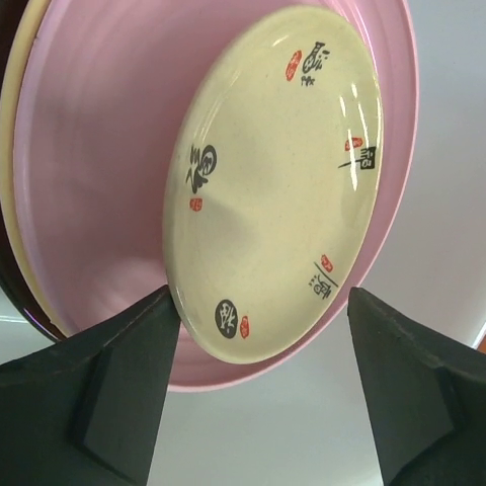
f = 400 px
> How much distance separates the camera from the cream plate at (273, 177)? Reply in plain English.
It's about 17.5 cm away.
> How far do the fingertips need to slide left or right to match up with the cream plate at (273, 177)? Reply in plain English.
For the cream plate at (273, 177): 0.4 cm to the right.
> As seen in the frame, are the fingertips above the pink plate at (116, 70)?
No.
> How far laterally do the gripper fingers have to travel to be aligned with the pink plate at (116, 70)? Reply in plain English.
Just about 4.4 cm to the left.
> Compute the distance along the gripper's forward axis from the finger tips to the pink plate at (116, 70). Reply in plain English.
Around 3.5 cm forward.
